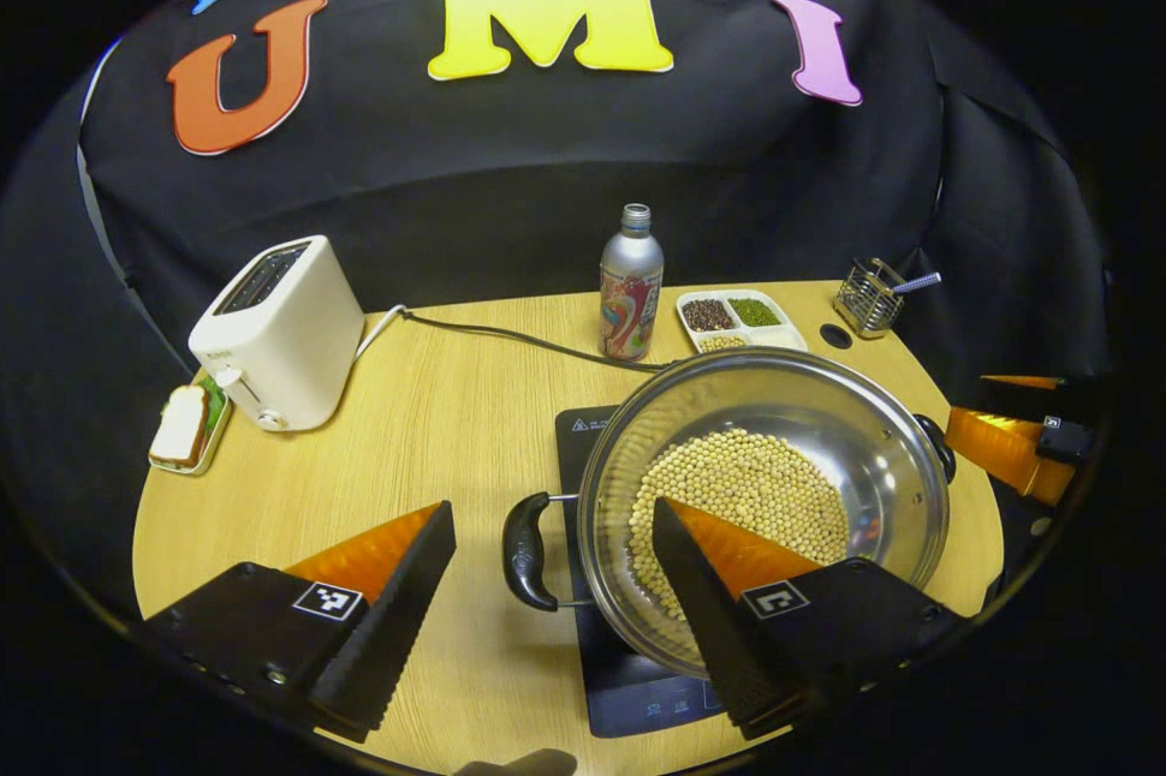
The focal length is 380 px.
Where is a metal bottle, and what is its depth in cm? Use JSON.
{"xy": [630, 257], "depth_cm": 33.7}
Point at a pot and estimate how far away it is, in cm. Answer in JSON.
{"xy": [780, 393], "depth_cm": 26.3}
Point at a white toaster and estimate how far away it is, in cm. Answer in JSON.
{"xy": [278, 329], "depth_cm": 27.1}
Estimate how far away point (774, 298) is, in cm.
52.4
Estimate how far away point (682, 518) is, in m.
0.12
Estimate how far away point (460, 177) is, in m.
0.47
